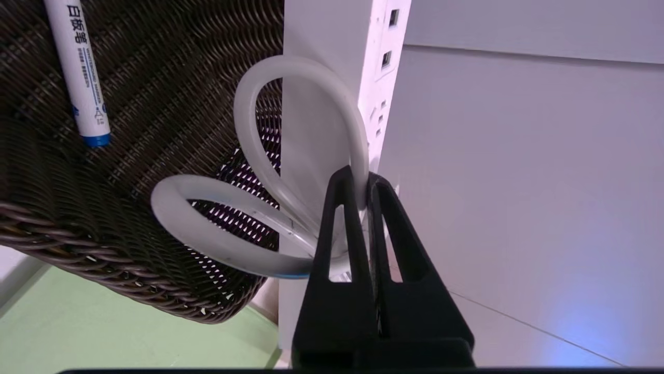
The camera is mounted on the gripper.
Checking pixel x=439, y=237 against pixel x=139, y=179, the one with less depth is pixel x=139, y=179.
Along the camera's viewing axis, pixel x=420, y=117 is 26cm out.
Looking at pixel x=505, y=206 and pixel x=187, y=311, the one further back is pixel x=505, y=206.
